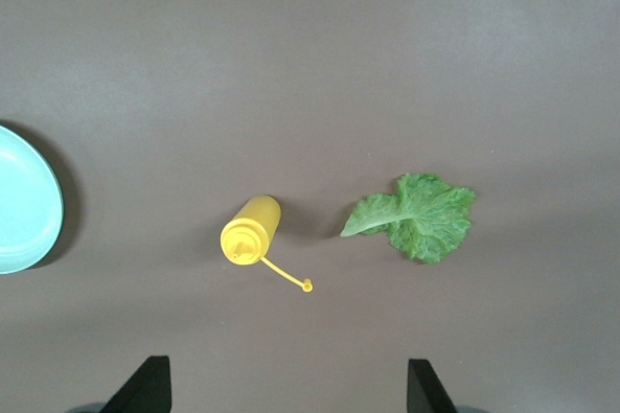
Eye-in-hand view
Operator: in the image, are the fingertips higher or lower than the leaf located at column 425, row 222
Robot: lower
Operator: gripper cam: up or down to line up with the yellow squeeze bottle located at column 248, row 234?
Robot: up
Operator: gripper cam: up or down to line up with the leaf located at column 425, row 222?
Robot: up
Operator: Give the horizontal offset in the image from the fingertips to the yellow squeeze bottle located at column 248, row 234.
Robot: 53 mm to the left
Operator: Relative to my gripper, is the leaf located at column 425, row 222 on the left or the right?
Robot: right
